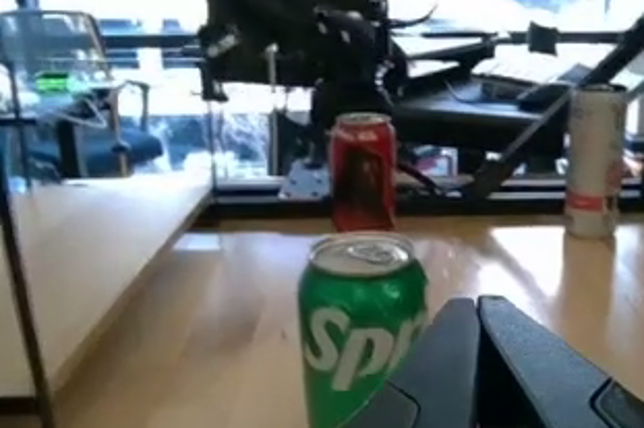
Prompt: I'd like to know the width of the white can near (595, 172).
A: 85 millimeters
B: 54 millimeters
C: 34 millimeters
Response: B

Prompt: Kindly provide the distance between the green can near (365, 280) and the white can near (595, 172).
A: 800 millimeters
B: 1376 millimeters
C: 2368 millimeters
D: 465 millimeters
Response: D

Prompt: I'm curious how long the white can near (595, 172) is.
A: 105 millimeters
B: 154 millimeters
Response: B

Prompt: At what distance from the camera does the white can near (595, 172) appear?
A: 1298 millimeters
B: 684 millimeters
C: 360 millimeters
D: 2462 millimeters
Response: B

